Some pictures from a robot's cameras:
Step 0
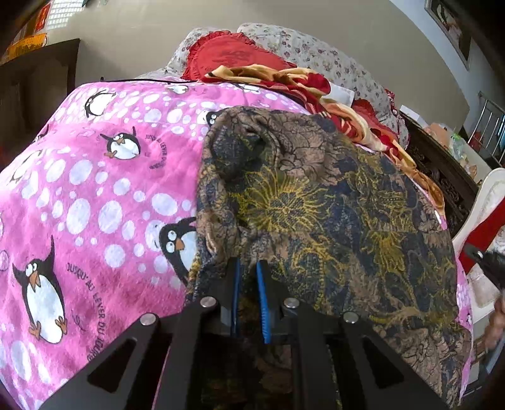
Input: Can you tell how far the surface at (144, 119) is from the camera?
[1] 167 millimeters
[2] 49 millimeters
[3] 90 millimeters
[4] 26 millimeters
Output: [1]
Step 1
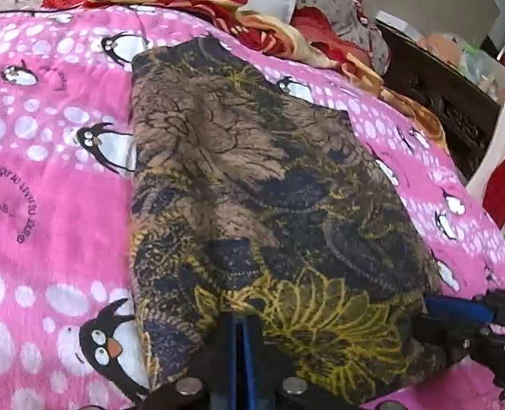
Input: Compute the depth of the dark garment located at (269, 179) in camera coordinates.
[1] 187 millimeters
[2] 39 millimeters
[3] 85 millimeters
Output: [1]
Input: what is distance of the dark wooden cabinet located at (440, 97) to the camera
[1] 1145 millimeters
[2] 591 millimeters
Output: [1]
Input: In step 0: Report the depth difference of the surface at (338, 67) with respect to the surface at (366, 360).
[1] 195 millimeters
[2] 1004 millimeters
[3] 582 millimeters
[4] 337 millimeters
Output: [3]
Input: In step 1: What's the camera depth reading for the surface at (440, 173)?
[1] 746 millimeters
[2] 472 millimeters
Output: [2]
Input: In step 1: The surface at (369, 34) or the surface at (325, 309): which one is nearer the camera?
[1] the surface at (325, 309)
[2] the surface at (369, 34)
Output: [1]
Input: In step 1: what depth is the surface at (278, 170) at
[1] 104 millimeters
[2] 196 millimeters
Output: [2]
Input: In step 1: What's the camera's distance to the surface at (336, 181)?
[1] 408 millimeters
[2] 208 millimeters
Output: [2]
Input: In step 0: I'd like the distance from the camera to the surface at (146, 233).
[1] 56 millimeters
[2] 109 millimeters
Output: [2]
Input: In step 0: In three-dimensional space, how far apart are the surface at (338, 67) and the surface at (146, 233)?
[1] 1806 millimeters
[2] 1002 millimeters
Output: [2]
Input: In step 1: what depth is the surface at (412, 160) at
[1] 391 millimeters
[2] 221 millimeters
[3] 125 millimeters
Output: [1]
